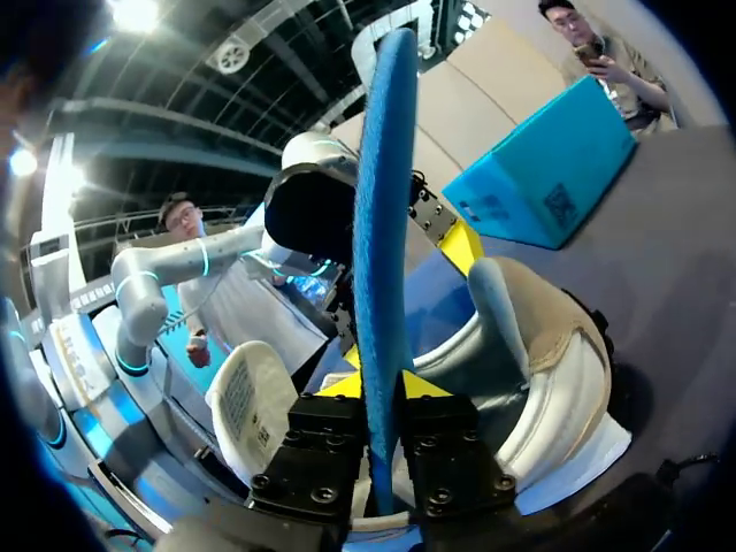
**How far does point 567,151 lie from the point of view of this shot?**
8.1 inches.

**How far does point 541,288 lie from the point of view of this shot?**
3.0 inches.

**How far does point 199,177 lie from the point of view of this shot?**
148.4 inches.

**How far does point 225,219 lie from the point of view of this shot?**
214.1 inches.

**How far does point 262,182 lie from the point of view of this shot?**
213.7 inches.

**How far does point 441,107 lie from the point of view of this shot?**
69.7 inches.

